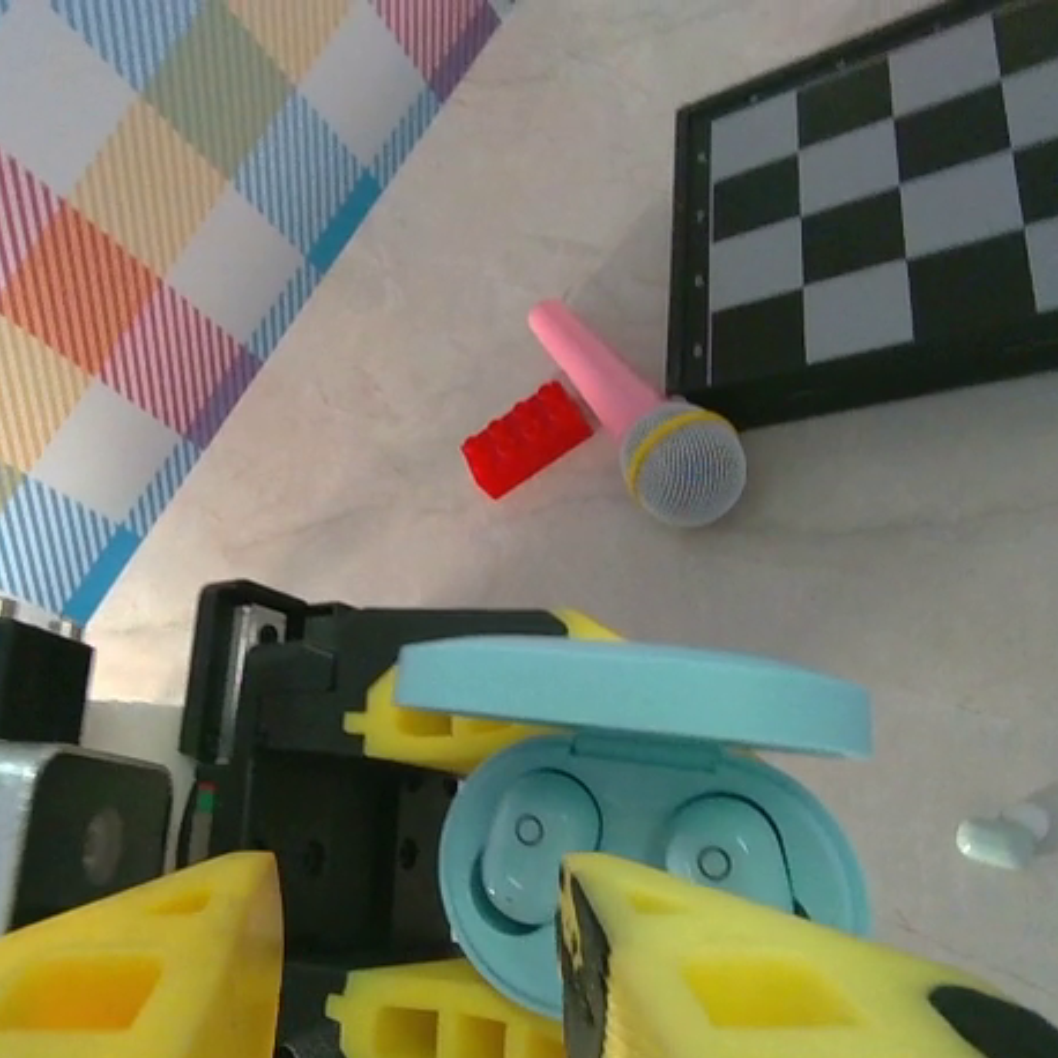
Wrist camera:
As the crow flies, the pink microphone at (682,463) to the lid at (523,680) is 0.305 m.
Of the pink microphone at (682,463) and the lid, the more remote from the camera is the pink microphone.
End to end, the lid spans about 0.054 m.
